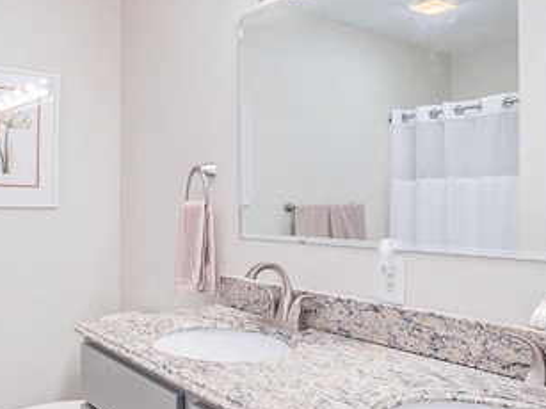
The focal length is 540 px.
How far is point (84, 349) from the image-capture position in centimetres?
160

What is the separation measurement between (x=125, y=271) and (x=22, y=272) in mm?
478

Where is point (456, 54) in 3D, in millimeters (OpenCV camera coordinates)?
(432, -358, 1328)

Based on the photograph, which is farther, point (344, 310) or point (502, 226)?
point (344, 310)

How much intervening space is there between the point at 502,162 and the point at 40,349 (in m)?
2.08

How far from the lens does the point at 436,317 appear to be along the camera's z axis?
130 cm

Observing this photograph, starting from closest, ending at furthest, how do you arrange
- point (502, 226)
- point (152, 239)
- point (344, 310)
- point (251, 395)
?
point (251, 395) → point (502, 226) → point (344, 310) → point (152, 239)

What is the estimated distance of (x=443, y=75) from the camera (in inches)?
53.3

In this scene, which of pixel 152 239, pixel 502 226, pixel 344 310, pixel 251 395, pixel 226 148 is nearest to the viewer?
pixel 251 395

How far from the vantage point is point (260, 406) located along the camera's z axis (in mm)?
963

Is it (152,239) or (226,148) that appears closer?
(226,148)

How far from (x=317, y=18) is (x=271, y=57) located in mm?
217

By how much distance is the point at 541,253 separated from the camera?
1.18 metres

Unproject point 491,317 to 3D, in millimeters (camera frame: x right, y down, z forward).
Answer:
(490, 257, 1253)

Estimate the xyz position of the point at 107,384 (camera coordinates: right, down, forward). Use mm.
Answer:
(-469, 509, 1465)

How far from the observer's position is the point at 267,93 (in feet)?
6.02

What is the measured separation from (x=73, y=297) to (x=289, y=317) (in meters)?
1.34

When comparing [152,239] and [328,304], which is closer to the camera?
[328,304]

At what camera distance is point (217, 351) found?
1614 mm

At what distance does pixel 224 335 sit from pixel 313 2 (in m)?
1.06

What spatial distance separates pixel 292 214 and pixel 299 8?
2.14 ft

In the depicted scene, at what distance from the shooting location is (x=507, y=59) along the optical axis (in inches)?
48.6

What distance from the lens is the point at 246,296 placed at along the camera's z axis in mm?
1851
